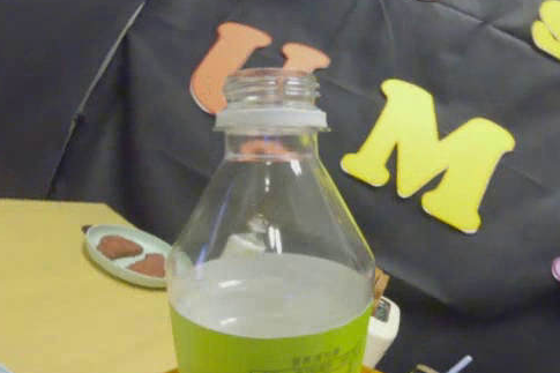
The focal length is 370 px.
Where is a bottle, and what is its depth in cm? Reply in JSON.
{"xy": [271, 268], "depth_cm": 9.1}
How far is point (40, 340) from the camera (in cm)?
36.0
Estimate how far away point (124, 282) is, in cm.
57.6
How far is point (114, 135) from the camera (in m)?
0.94
